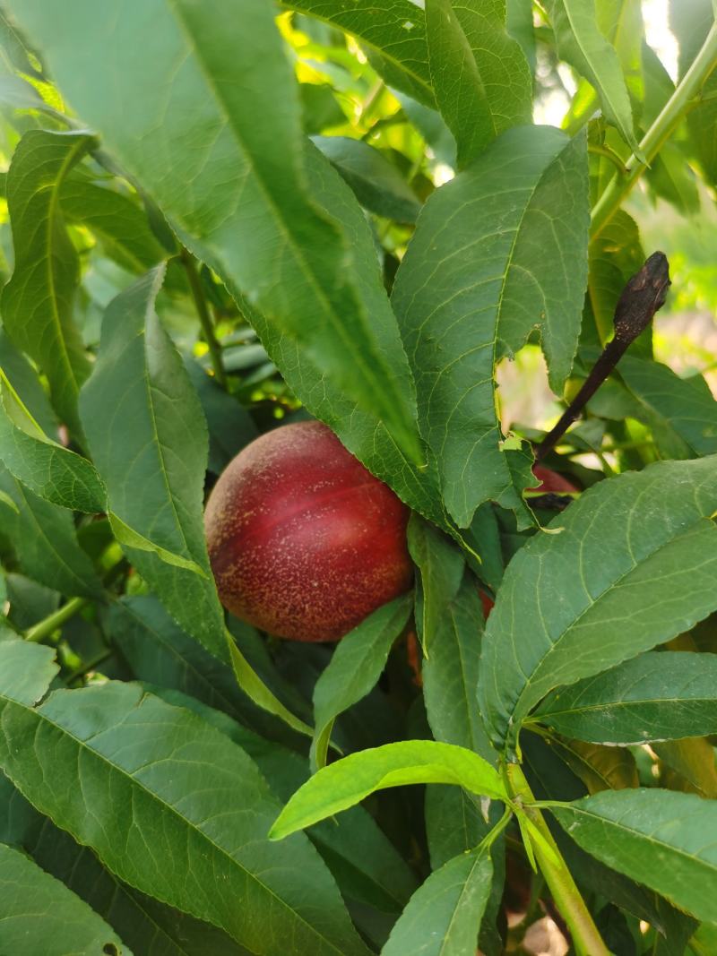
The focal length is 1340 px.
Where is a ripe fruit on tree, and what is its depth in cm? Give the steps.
Location: (304, 537)
Endpoints: (253, 443), (354, 626)
Span in the image = sqrt((354 - 253)^2 + (626 - 443)^2) = 209 px
Physical span ≈ 6.5 cm
Depth = focal length * physical span / span in the image = 1340 * 6.5 / 209 = 41.7 cm
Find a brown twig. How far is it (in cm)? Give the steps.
Location: (626, 334)
Endpoints: (541, 459), (665, 256)
Span in the image = sqrt((665 - 541)^2 + (459 - 256)^2) = 238 px
Physical span ≈ 6.7 cm
Depth = focal length * physical span / span in the image = 1340 * 6.7 / 238 = 37.7 cm
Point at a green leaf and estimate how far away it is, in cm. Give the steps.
Location: (492, 298)
Endpoints: (446, 508), (532, 126)
Span in the image = sqrt((532 - 446)^2 + (508 - 126)^2) = 392 px
Physical span ≈ 10.5 cm
Depth = focal length * physical span / span in the image = 1340 * 10.5 / 392 = 35.9 cm
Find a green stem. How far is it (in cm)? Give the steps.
Location: (203, 315)
Endpoints: (183, 246), (225, 387)
Span in the image = sqrt((225 - 183)^2 + (387 - 246)^2) = 147 px
Physical span ≈ 5.2 cm
Depth = focal length * physical span / span in the image = 1340 * 5.2 / 147 = 47.4 cm
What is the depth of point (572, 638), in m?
0.346
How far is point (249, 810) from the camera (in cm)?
36.4
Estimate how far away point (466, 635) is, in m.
0.389
